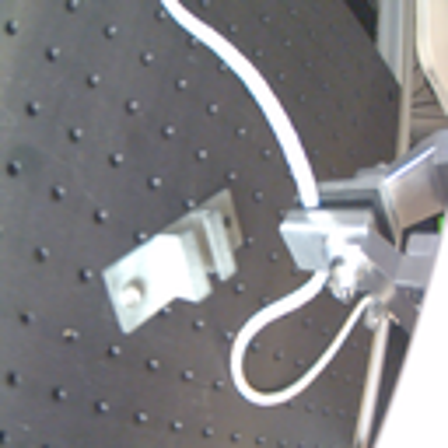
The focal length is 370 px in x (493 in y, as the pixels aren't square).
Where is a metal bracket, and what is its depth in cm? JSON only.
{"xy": [176, 260], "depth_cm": 19.3}
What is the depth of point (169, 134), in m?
0.21
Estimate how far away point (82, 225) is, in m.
0.18
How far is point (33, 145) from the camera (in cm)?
16.7
